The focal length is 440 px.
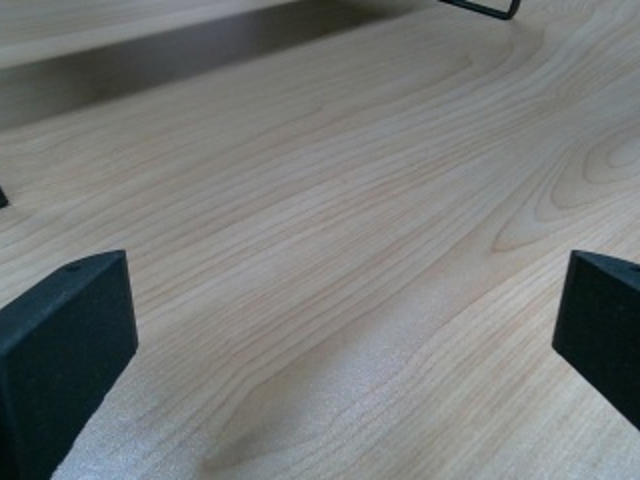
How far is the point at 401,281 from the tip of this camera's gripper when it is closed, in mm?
102

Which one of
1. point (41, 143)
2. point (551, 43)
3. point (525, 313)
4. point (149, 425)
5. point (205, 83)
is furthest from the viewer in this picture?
point (551, 43)

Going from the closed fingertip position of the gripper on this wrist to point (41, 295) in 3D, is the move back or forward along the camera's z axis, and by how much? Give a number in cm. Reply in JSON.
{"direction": "back", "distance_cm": 4.3}

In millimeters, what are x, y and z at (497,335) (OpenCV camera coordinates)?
(76, 41, 190)

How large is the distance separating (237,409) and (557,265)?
171mm

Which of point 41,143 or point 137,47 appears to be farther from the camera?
point 137,47

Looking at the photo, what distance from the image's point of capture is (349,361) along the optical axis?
0.18m

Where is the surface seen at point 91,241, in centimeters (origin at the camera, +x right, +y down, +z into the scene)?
(-11.6, 0.0, 21.4)

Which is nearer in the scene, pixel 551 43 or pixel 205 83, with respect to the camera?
pixel 205 83

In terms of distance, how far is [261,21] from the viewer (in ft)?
1.48

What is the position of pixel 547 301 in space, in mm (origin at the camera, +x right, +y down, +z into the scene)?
(105, 28, 206)

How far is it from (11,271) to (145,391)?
0.10m

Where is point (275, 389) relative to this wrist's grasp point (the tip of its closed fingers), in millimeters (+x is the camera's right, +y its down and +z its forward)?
(-22, 49, 52)

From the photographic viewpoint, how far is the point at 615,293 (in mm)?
82

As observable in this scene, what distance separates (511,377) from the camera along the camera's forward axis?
0.578ft

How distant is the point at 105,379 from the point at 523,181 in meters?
0.26

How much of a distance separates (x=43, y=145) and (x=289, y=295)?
0.20 metres

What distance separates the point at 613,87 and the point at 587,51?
0.08 metres

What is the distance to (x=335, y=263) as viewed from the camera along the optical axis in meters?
0.21

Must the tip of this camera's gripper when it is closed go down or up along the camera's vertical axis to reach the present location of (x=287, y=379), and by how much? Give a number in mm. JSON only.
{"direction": "down", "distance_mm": 47}

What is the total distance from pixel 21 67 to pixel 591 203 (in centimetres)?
43.7

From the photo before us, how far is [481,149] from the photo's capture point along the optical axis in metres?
0.30

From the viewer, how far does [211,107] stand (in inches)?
12.49

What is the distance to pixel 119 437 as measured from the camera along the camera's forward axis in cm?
14.8

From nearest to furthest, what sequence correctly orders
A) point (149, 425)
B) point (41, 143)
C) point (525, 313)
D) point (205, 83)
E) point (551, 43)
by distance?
point (149, 425) < point (525, 313) < point (41, 143) < point (205, 83) < point (551, 43)

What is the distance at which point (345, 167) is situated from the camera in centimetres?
27.4
